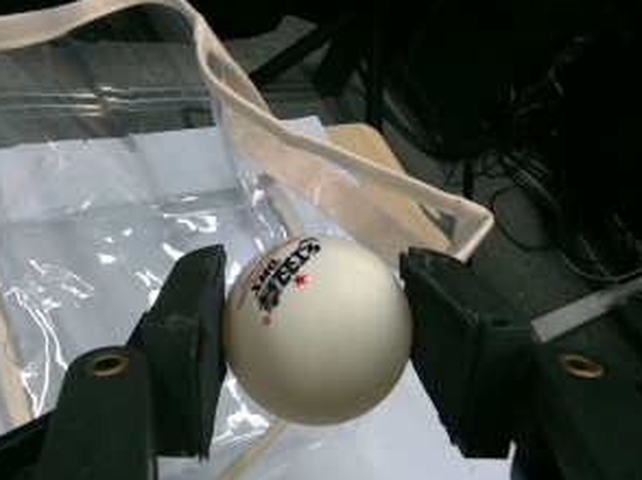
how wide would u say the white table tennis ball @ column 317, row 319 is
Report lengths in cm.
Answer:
3.6 centimeters.
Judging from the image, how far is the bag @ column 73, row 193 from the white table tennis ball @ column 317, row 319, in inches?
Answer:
13.3 inches.
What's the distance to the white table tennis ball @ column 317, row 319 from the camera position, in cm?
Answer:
8.5 centimeters.
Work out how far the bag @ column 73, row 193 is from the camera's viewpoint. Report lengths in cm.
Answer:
37.1 centimeters.
